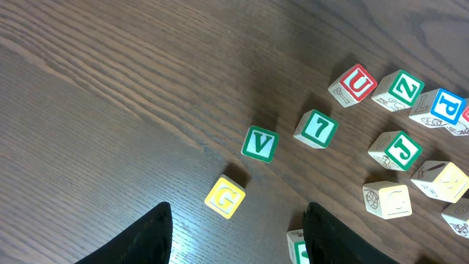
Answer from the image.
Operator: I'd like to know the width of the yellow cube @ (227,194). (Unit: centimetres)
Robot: About 3cm across.
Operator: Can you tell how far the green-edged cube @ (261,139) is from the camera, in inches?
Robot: 9in or so.
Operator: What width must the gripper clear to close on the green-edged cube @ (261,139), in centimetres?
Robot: That'd be about 3cm.
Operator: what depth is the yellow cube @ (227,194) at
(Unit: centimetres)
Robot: The camera is 23cm from the yellow cube @ (227,194).
